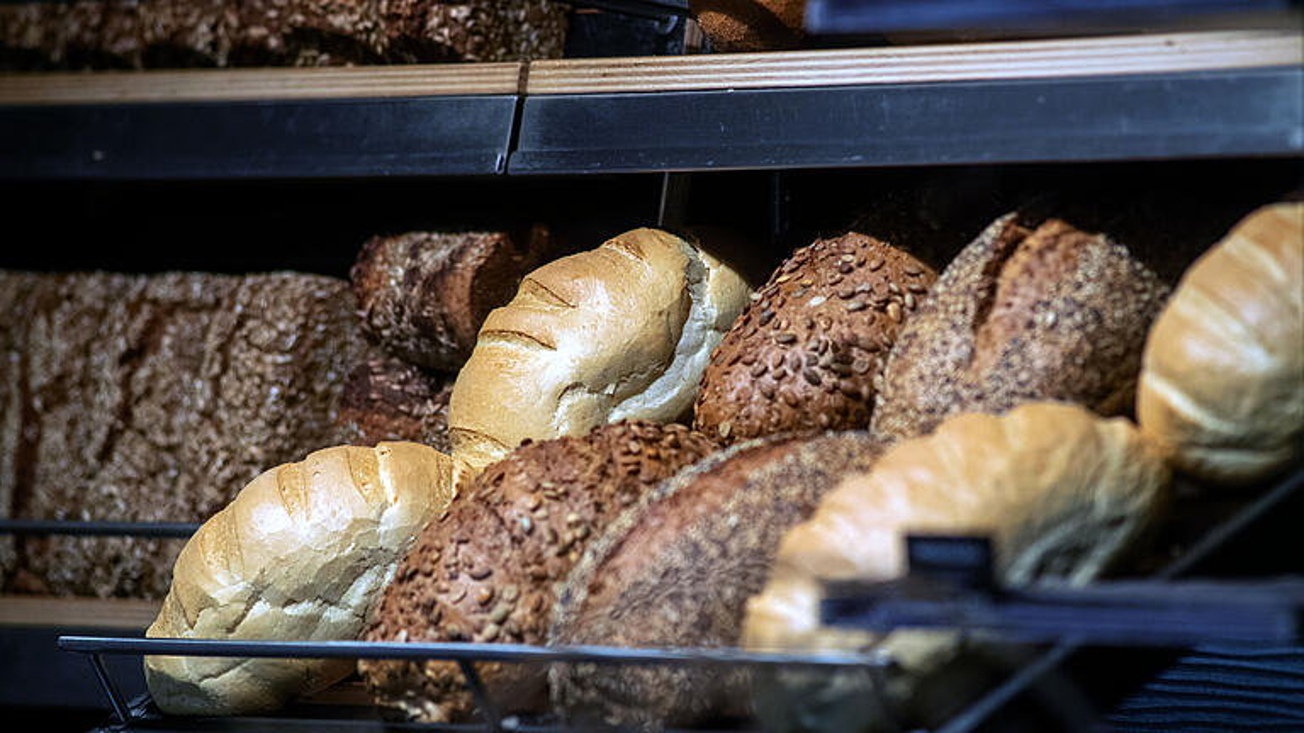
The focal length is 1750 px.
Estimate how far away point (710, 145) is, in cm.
104.3
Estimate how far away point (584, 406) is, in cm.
109.4
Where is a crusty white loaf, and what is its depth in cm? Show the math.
Location: (291, 572)
Opposite edges: (155, 701), (423, 447)
Span in pixels = √((423 − 155)² + (701 − 447)²) = 369 px
Physical span ≈ 21.8 cm
Depth = focal length × physical span ÷ span in pixels = 1750 × 21.8 ÷ 369 = 103.4 cm
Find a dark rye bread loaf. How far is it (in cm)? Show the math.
Location: (511, 559)
Opposite edges: (379, 698), (644, 423)
Span in pixels = √((644 − 379)² + (698 − 423)²) = 382 px
Physical span ≈ 21.2 cm
Depth = focal length × physical span ÷ span in pixels = 1750 × 21.2 ÷ 382 = 97.1 cm
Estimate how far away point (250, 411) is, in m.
1.254
